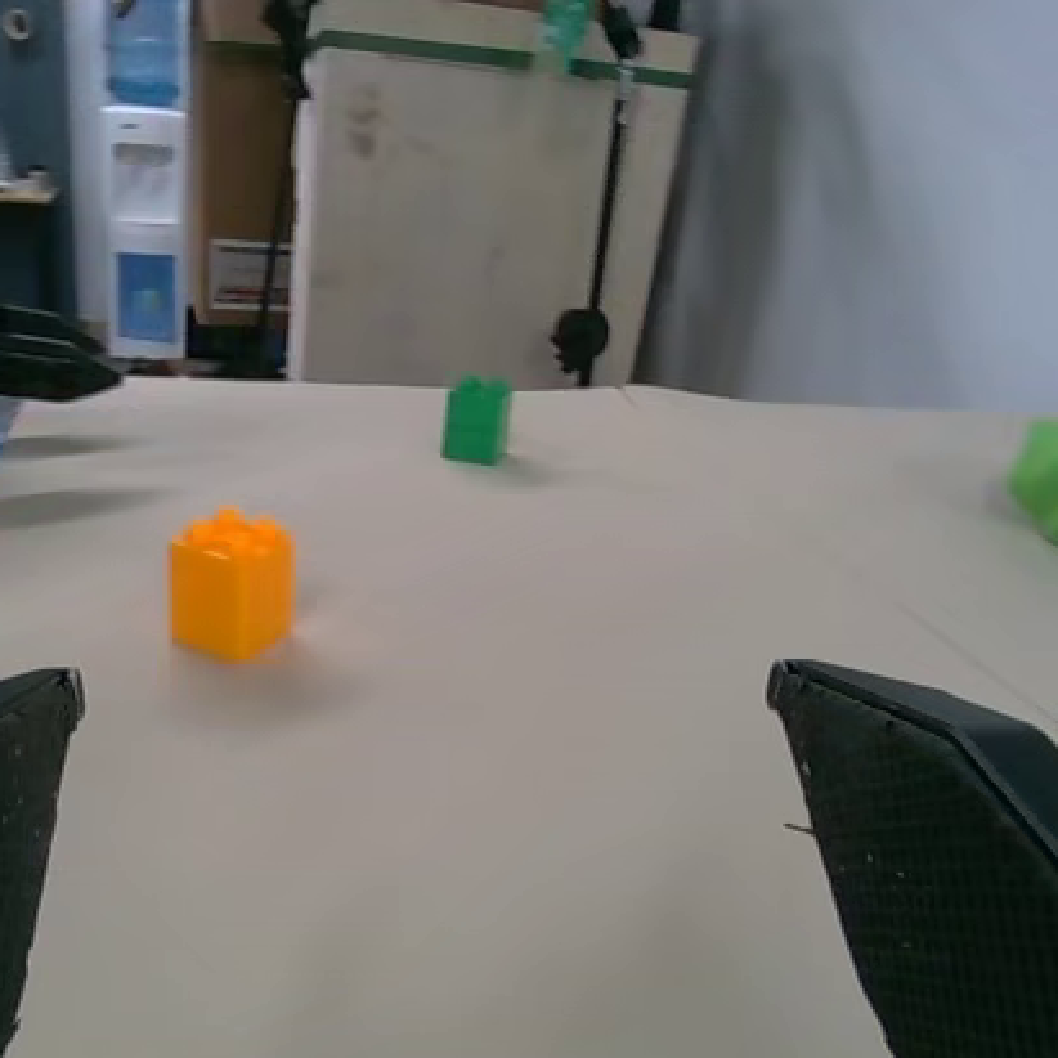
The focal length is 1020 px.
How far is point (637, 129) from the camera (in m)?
1.250
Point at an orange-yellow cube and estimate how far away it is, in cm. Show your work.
Position in the image: (230, 559)
Endpoints: (231, 508), (231, 660)
Span in the image = 660 − 508 = 152 px
Actual span ≈ 5.3 cm
Depth = focal length × actual span ÷ span in the image = 1020 × 5.3 ÷ 152 = 35.6 cm
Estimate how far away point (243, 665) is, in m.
0.350
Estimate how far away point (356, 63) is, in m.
1.196
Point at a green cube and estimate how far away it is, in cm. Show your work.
Position in the image: (477, 418)
Endpoints: (471, 463), (483, 378)
Span in the image = √((483 − 471)² + (463 − 378)²) = 86 px
Actual span ≈ 4.8 cm
Depth = focal length × actual span ÷ span in the image = 1020 × 4.8 ÷ 86 = 56.9 cm
